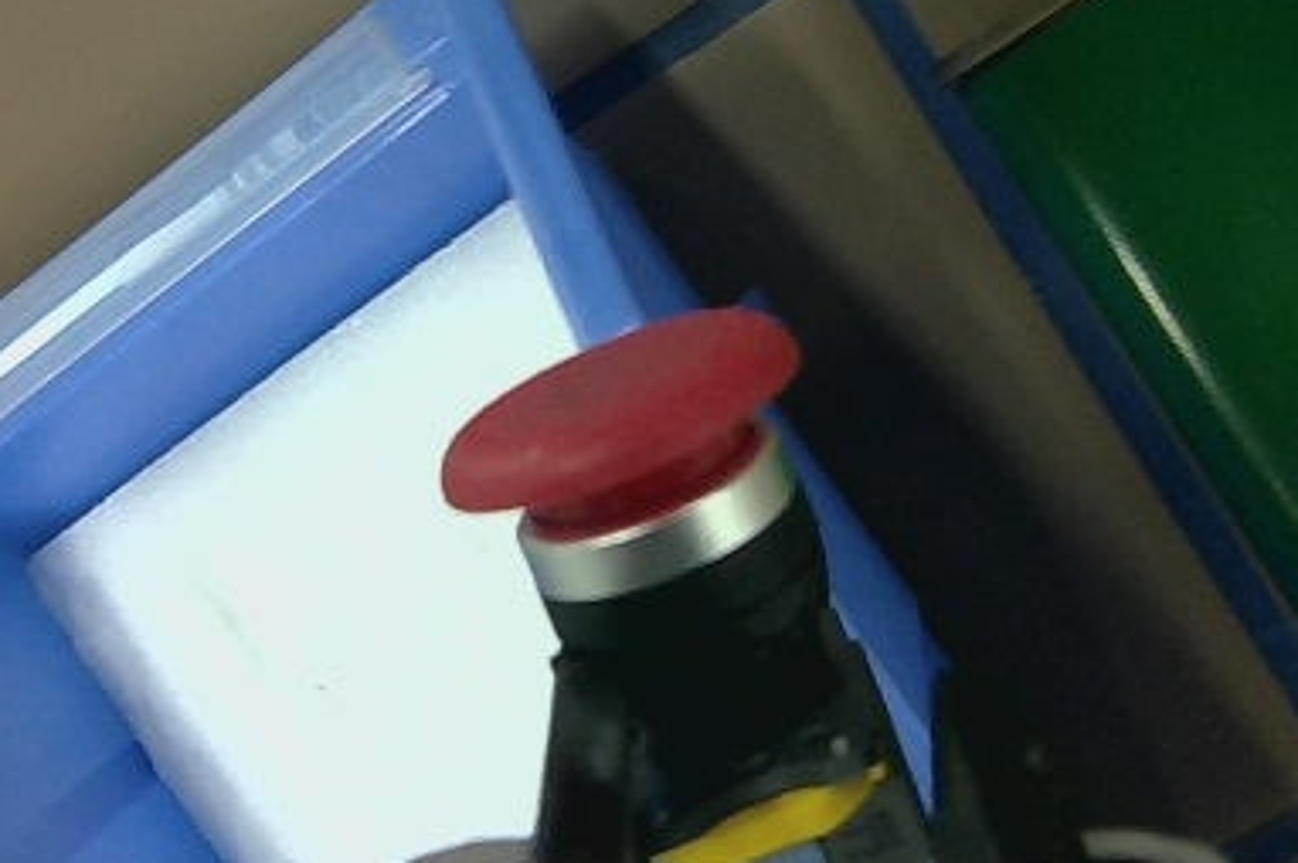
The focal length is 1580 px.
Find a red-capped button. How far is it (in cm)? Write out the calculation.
Position in the image: (640, 423)
Edge pixels: (448, 502), (795, 363)
Apparent span = sqrt((795 - 448)^2 + (502 - 363)^2) = 374 px
True span: about 3.8 cm
Distance from the camera = focal length * true span / apparent span = 1580 * 3.8 / 374 = 16.1 cm
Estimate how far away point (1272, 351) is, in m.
0.299
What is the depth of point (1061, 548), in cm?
37.6
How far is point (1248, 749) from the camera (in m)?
0.371
